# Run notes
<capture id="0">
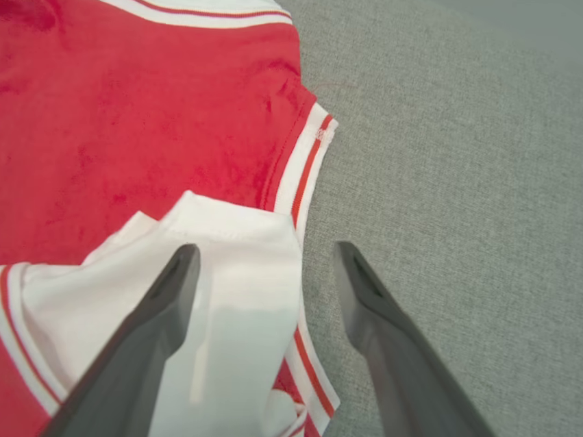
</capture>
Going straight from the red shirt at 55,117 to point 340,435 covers 21.0 centimeters.
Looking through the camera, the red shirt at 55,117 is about 16.1 centimeters away.
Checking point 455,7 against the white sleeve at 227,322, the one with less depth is the white sleeve at 227,322.
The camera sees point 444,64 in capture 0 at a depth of 23.8 centimeters.
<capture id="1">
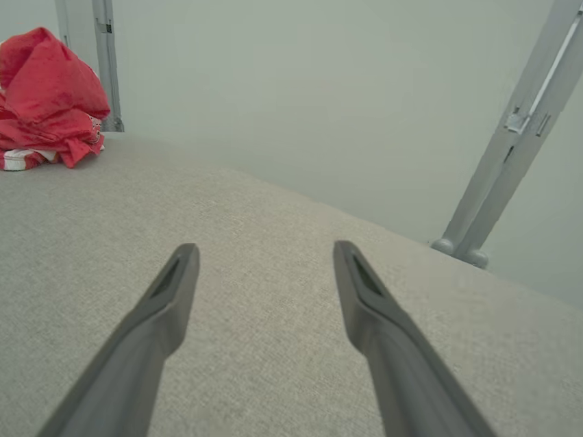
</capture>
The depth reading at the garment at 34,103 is 35.3 centimeters.
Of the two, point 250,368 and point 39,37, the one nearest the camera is point 250,368.
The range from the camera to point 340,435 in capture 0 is 15.5 centimeters.
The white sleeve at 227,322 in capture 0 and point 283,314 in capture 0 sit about 2.2 centimeters from each other.
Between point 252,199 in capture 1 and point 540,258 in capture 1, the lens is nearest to point 252,199 in capture 1.
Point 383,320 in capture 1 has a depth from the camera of 7.9 centimeters.
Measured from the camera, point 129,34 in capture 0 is 18.3 centimeters away.
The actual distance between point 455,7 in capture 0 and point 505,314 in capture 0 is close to 22.2 centimeters.
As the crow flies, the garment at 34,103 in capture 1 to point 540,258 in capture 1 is 84.2 centimeters.
